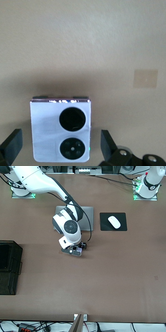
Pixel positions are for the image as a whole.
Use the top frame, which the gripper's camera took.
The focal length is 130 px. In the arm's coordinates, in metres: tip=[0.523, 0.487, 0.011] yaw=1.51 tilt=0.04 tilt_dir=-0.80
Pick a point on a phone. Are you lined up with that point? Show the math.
Phone: pixel (46, 131)
Where the gripper would land: (62, 132)
Error right in the image ≈ -0.016 m
Error up in the image ≈ 0.011 m
Image right, in the arm's axes = (cos(yaw), sin(yaw)) = (cos(1.51), sin(1.51)) = (0.061, 0.998)
Image up, in the arm's axes = (-sin(yaw), cos(yaw)) = (-0.998, 0.061)
Move = error right · image right + error up · image up = -0.016 · (0.061, 0.998) + 0.011 · (-0.998, 0.061) = (-0.012, -0.015) m
Target = tip + move = (0.523, 0.487) + (-0.012, -0.015) = (0.511, 0.472) m
Distance to move = √((-0.012)² + (-0.015)²) = 0.019 m
Lined up (within 0.02 m)? 0.019 < 0.02, so yes
